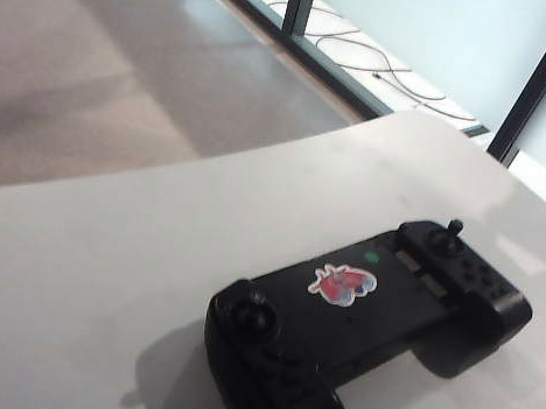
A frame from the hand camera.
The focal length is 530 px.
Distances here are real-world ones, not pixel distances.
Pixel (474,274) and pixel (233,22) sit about 218.5 centimeters from each other.
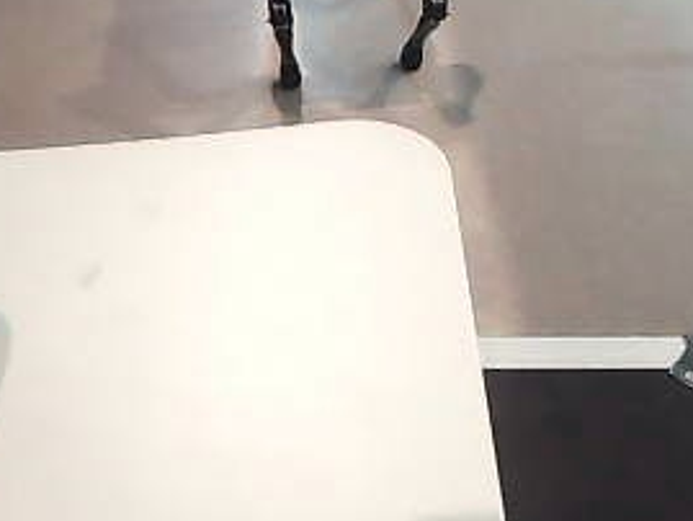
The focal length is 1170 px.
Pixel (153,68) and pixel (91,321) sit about 175.9 centimeters from each other.
